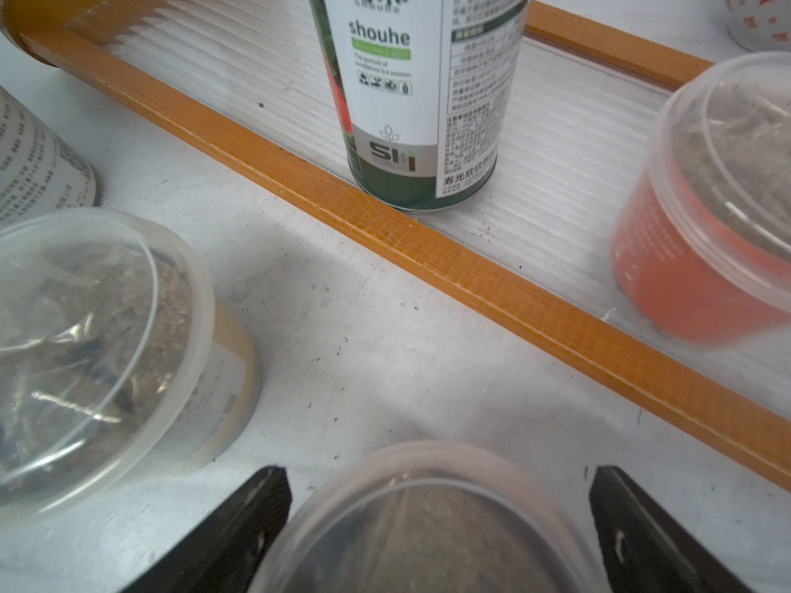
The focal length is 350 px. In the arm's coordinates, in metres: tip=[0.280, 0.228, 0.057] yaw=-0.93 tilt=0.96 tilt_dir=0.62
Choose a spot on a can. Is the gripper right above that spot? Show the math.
Can: at (420, 39)
Spot straight below the gripper: (440, 487)
Gap right in the image: about -0.009 m
Gap up in the image: about 0.104 m
Image right, in the arm's axes = (cos(yaw), sin(yaw)) = (cos(-0.93), sin(-0.93)) = (0.598, -0.802)
Image up, in the arm's axes = (-sin(yaw), cos(yaw)) = (0.802, 0.598)
Move = gap right * image right + gap up * image up = -0.009 * (0.598, -0.802) + 0.104 * (0.802, 0.598) = (0.078, 0.069) m
New position = tip + move = (0.280, 0.228) + (0.078, 0.069) = (0.358, 0.297) m
Distance to move = sqrt(0.078^2 + 0.069^2) = 0.104 m
Lined up (within 0.02 m)? 0.104 >= 0.02, so no
